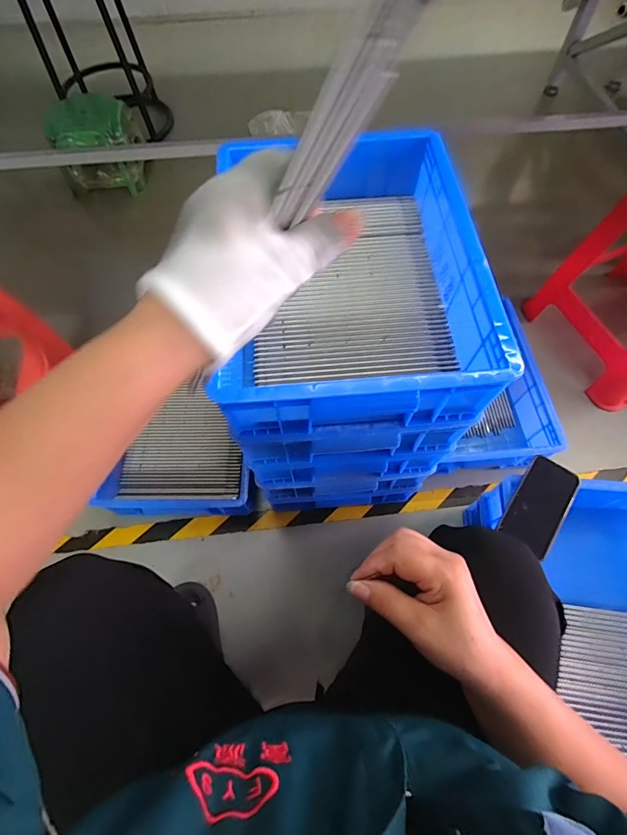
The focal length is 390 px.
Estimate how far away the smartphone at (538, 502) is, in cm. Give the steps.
Edge pixels: (560, 465), (521, 542)
Real size parallel to the image plane ≈ 13.7 cm
Size in pixels = √((560 - 521)² + (542 - 465)²) = 86 px
Depth = focal length × real size / size in pixels = 390 × 13.7 / 86 = 62.1 cm
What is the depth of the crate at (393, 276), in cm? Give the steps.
Edge pixels: (214, 375), (522, 373)
Real size parallel to the image plane ≈ 39.7 cm
Size in pixels = √((522 - 214)² + (375 - 373)²) = 308 px
Depth = focal length × real size / size in pixels = 390 × 39.7 / 308 = 50.3 cm
